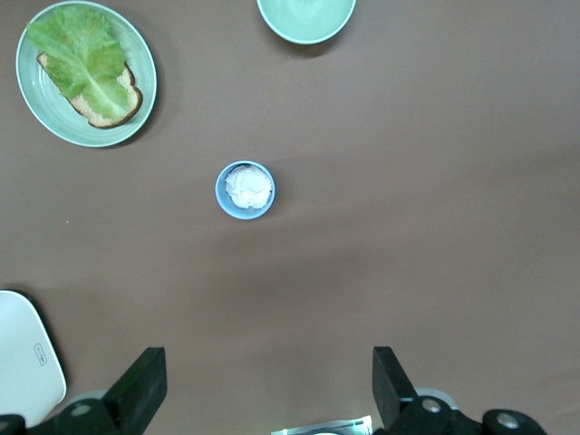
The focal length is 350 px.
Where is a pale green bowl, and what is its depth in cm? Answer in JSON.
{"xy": [306, 17], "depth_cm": 50.4}
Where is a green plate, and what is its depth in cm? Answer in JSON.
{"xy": [27, 91], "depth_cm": 51.2}
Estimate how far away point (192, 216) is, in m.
0.580
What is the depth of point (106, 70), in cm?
50.3
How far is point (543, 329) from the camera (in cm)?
63.7
